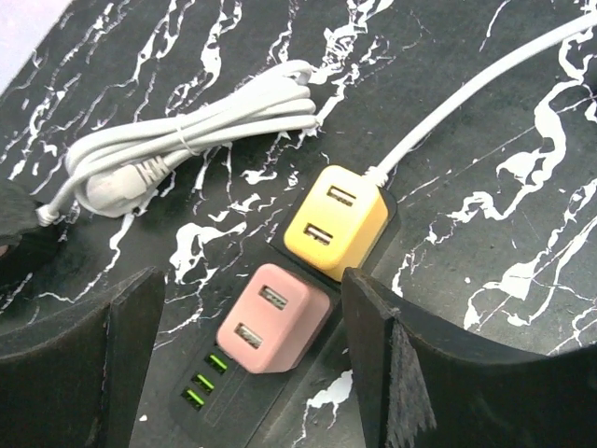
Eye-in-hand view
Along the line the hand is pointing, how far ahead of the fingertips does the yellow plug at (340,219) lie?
~2.2 cm
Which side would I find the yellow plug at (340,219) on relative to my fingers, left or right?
Right
